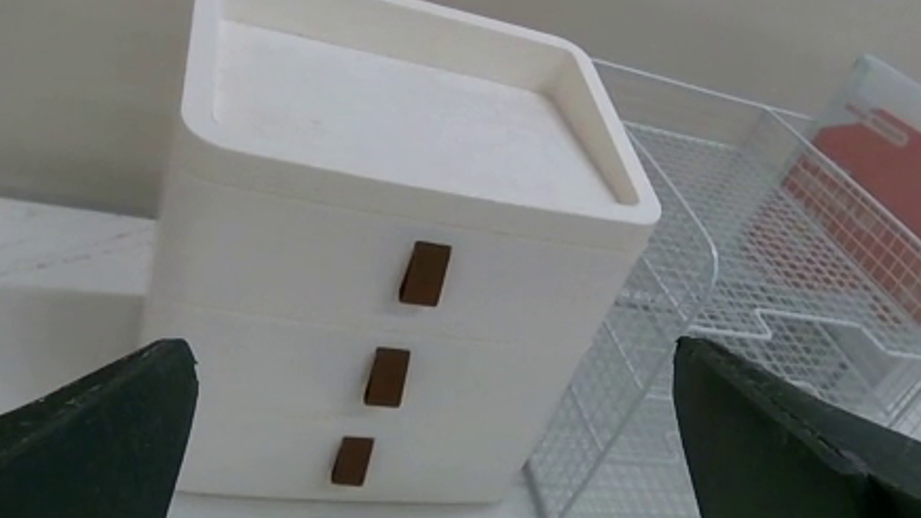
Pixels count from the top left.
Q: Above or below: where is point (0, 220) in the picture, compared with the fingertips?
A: above
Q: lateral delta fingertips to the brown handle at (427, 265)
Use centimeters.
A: 1.0 cm left
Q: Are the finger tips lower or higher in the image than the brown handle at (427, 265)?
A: lower
